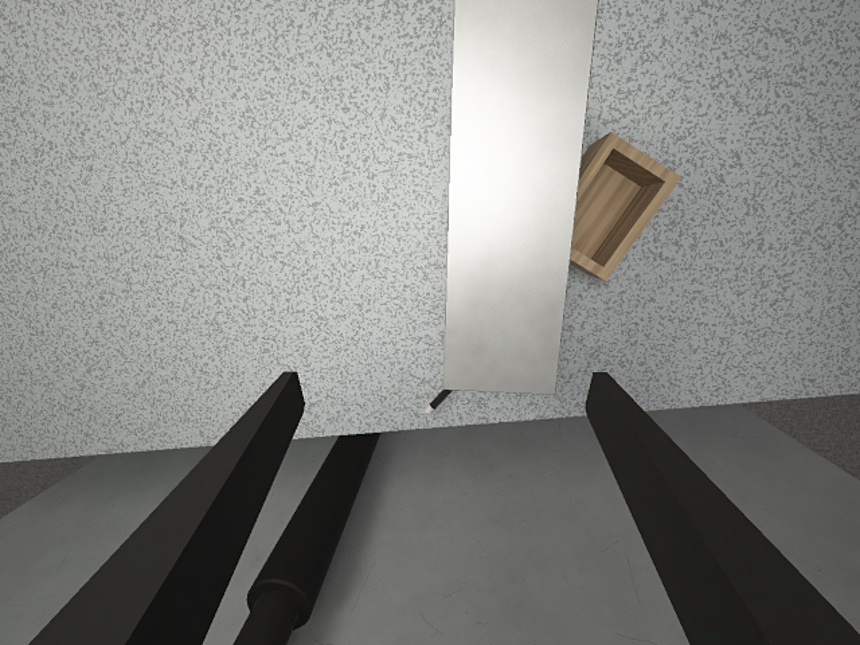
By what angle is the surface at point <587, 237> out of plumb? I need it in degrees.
90 deg.
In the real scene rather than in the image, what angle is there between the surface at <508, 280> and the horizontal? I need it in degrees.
0 deg.
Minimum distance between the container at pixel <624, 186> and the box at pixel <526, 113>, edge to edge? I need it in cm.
0.6 centimetres.
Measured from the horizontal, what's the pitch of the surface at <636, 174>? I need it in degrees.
89 deg.
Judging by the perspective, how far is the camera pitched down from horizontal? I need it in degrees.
75 deg.
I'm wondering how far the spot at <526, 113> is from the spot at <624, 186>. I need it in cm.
20.0 centimetres.
